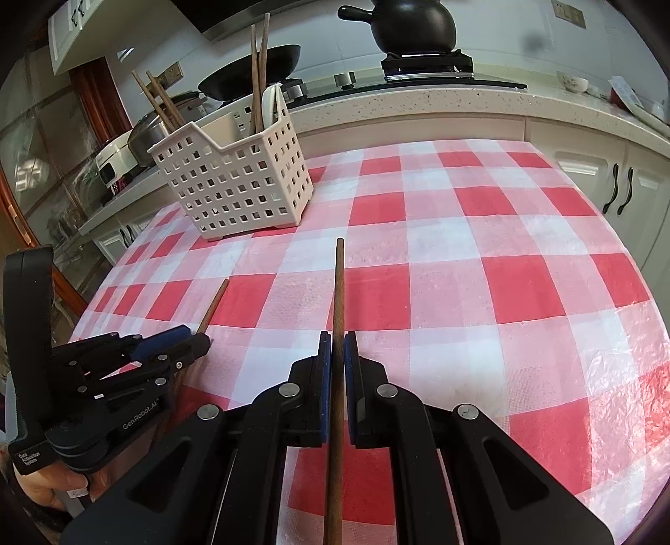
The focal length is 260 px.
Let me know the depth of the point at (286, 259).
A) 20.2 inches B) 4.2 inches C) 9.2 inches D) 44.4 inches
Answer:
C) 9.2 inches
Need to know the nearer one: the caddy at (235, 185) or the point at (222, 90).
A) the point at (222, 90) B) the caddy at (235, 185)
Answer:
B) the caddy at (235, 185)
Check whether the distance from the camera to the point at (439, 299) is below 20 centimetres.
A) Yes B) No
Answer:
A) Yes
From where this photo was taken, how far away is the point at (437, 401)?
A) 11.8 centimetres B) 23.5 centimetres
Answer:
A) 11.8 centimetres
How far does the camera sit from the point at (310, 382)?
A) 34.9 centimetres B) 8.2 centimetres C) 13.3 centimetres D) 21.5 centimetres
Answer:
B) 8.2 centimetres
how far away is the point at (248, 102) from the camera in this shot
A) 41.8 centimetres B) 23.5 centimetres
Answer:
B) 23.5 centimetres
